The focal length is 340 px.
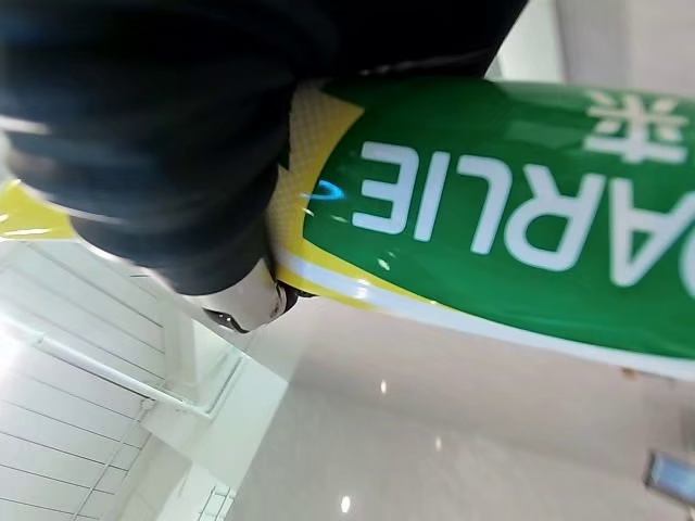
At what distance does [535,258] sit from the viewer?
0.256ft

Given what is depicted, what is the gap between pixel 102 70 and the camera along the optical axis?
1.85 inches

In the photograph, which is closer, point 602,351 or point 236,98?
point 236,98

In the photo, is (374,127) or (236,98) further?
(374,127)

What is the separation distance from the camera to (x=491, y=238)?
0.261 feet

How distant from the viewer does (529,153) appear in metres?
0.074

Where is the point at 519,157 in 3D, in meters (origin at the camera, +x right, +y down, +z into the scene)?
(0.041, -0.026, 0.075)

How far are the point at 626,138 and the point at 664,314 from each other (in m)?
0.037

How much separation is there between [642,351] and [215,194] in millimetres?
98

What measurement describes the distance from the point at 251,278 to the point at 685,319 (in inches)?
3.64

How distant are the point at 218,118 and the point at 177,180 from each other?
0.043 ft

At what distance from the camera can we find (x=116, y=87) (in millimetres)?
49

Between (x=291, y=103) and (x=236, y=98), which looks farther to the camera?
(x=291, y=103)

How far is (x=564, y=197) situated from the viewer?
73 mm

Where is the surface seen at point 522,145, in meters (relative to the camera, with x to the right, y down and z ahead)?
(0.042, -0.029, 0.075)

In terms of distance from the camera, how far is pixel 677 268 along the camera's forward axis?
6.4cm

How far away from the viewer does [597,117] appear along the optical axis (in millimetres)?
74

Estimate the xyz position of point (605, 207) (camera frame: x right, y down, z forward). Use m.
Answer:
(0.057, -0.014, 0.070)

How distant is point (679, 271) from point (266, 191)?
86 millimetres

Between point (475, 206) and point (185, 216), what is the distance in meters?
0.063

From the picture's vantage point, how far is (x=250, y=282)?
92 mm
